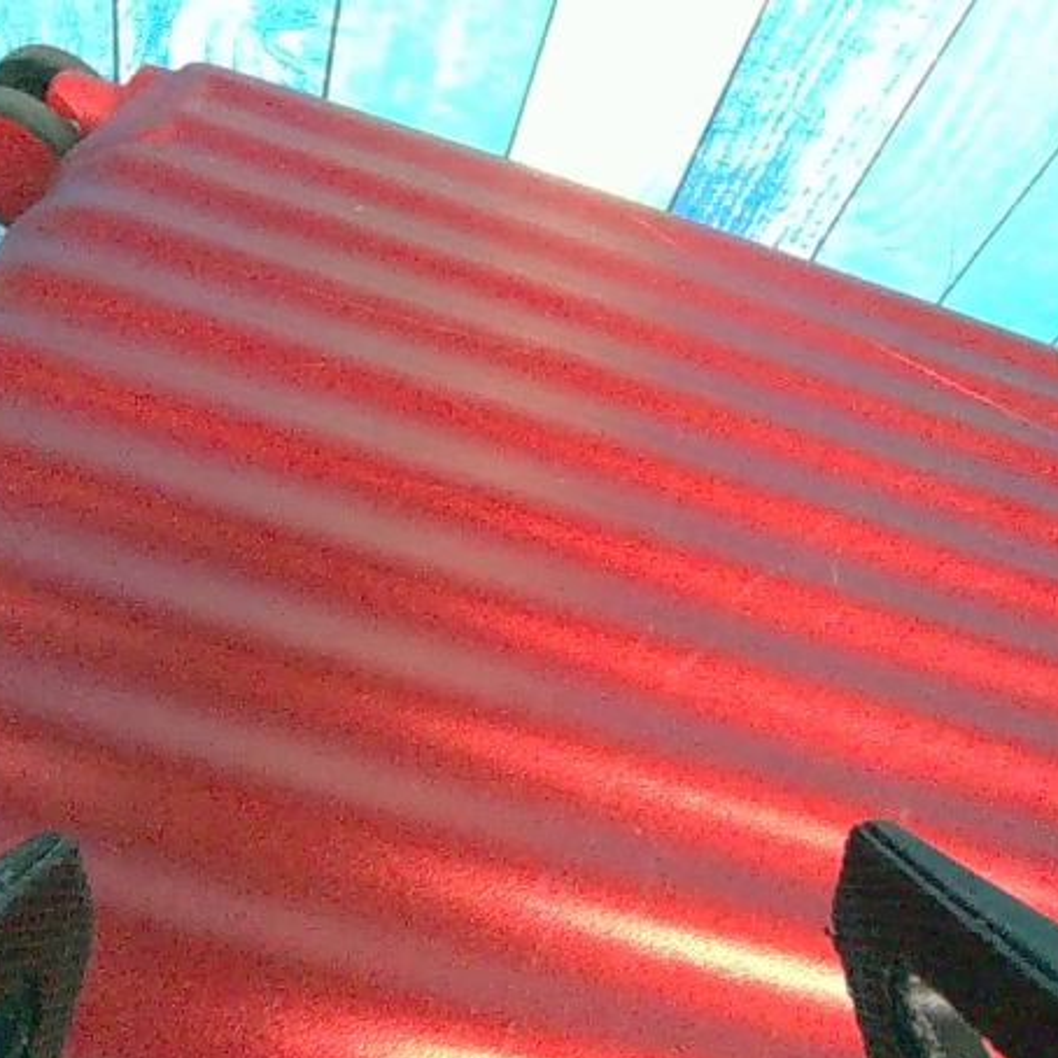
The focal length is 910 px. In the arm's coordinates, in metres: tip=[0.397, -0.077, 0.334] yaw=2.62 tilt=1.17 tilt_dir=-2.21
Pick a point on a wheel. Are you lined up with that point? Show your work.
Wheel: pixel (3, 140)
Where the gripper would land if lowered straight down: (340, 1037)
Gap right in the picture ≈ -0.143 m
Gap up in the picture ≈ 0.291 m
Picture right, in the arm's axes = (cos(yaw), sin(yaw)) = (cos(2.62), sin(2.62)) = (-0.867, 0.498)
Picture up, in the arm's axes = (-sin(yaw), cos(yaw)) = (-0.498, -0.867)
Move = gap right * picture right + gap up * picture up = -0.143 * (-0.867, 0.498) + 0.291 * (-0.498, -0.867) = (-0.021, -0.324) m
Target = tip + move = (0.397, -0.077) + (-0.021, -0.324) = (0.376, -0.401) m
Length of the move = sqrt((-0.021)^2 + (-0.324)^2) = 0.325 m
Lined up (within 0.02 m)? 0.325 >= 0.02, so no
